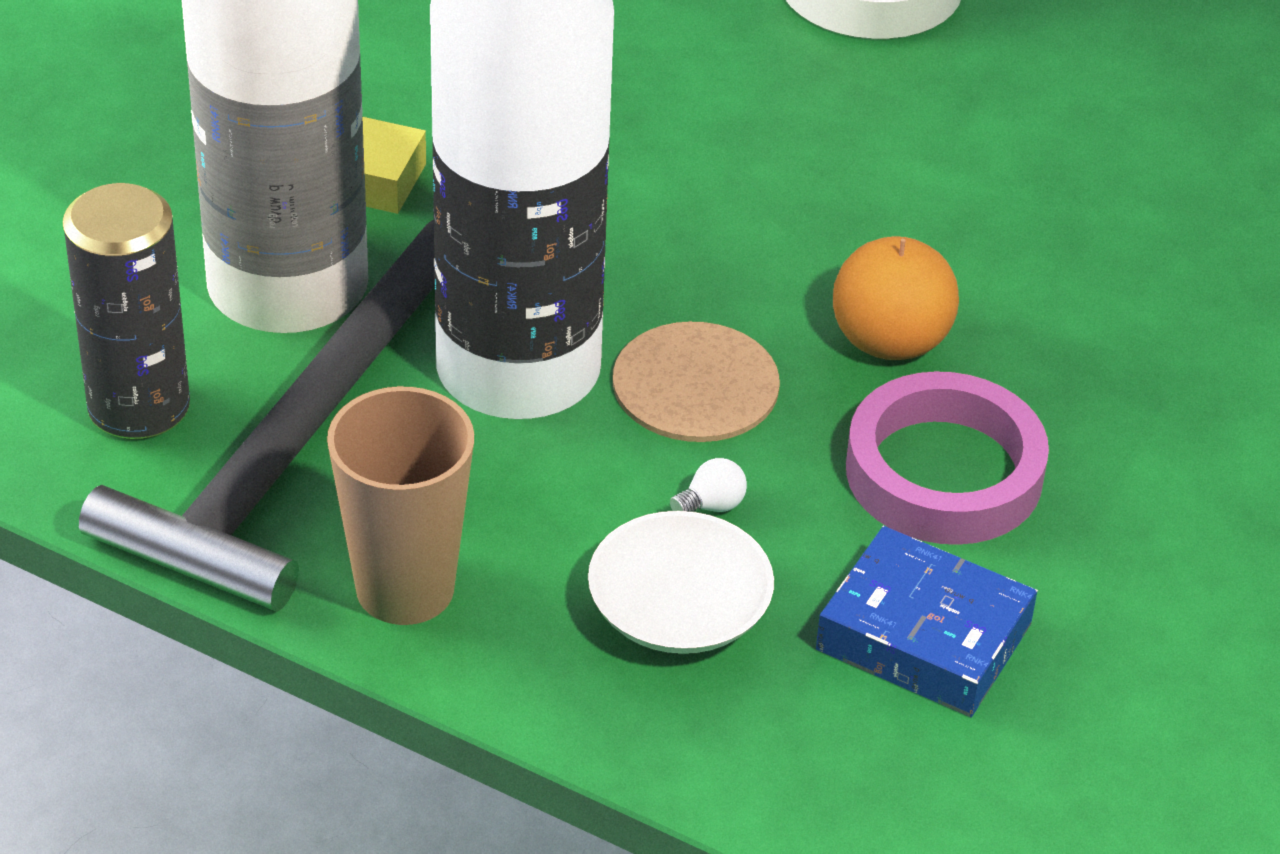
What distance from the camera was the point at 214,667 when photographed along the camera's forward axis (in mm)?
2422

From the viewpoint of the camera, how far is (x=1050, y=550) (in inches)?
59.63

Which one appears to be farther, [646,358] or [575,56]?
[646,358]

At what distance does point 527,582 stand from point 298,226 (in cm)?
23.1

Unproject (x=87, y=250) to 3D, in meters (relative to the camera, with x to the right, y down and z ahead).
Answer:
(-0.269, -0.086, 1.456)

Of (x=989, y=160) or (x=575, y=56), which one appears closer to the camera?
(x=575, y=56)

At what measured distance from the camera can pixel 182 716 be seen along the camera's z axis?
2.38 metres

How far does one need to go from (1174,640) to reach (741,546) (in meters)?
0.22

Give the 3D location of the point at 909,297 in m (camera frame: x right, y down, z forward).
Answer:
(0.141, -0.068, 1.568)

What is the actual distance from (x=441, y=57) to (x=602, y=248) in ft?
0.49

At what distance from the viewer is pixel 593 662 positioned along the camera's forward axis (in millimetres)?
1450

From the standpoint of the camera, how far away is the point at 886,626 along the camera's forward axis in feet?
4.72

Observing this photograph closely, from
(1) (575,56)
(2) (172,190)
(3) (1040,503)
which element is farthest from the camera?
(2) (172,190)

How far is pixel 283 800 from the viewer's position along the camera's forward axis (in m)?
2.33

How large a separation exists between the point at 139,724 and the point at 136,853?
0.13 m

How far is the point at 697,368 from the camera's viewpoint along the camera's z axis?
159.5 centimetres

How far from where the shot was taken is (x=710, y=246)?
1.67 meters
